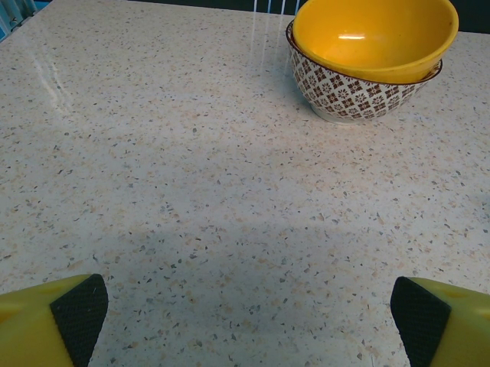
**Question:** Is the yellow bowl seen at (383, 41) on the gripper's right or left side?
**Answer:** For the yellow bowl seen at (383, 41), it's right.

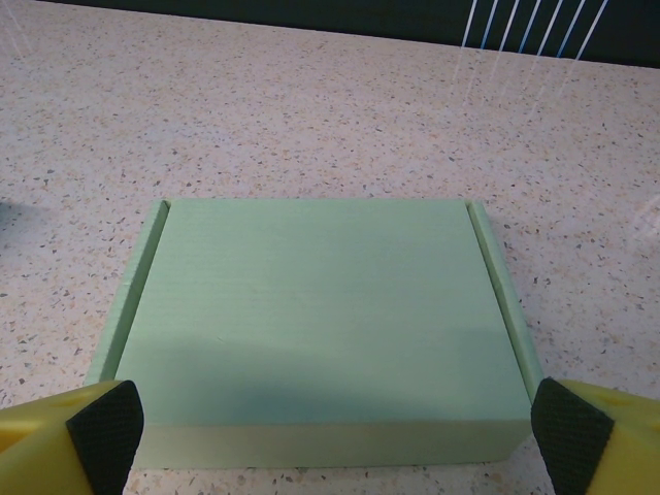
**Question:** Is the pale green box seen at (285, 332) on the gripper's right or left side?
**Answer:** For the pale green box seen at (285, 332), it's left.

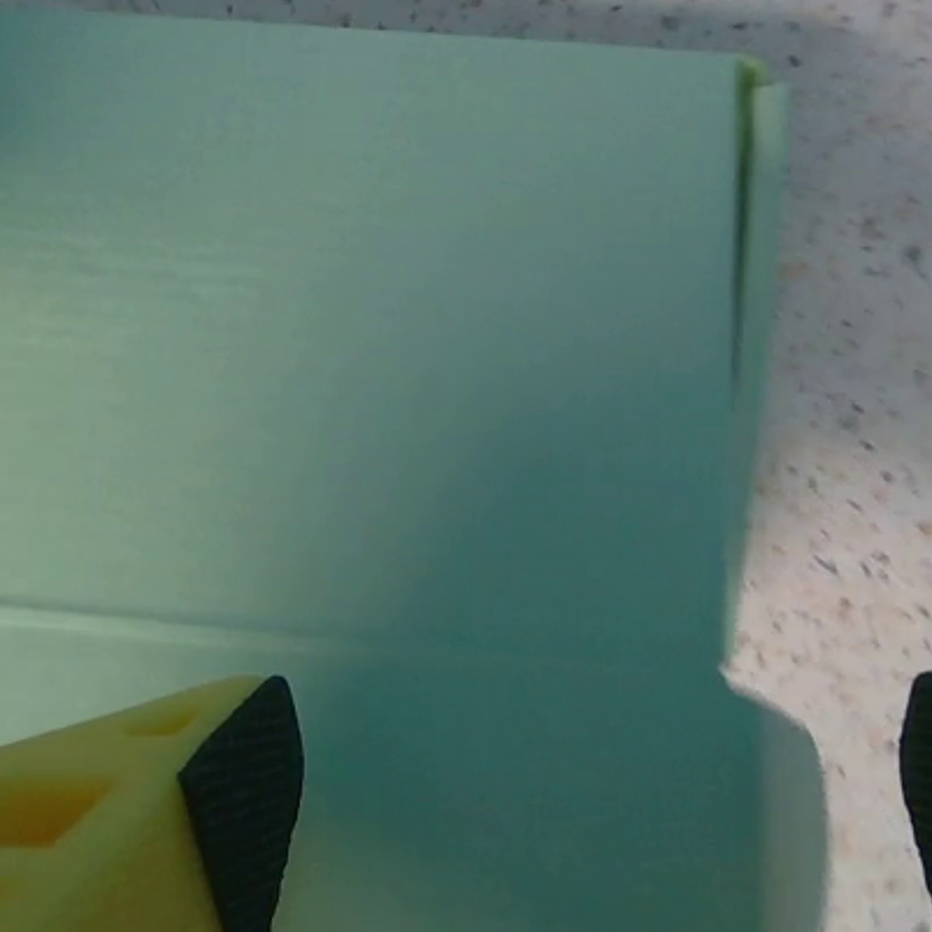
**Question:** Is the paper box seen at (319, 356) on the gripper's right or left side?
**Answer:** For the paper box seen at (319, 356), it's left.

